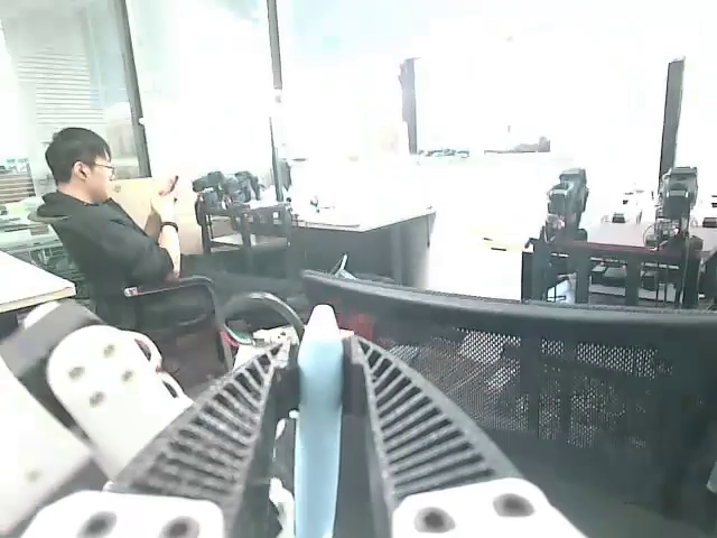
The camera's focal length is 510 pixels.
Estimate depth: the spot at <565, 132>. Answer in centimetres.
The depth is 247.3 centimetres.

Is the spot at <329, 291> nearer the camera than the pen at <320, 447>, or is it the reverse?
It looks like the pen at <320, 447> is nearer.

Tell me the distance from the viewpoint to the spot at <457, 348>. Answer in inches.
Around 20.5 inches.

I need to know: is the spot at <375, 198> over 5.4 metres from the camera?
no

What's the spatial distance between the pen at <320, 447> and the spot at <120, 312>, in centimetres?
~189.0 centimetres

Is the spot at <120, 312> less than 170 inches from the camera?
yes

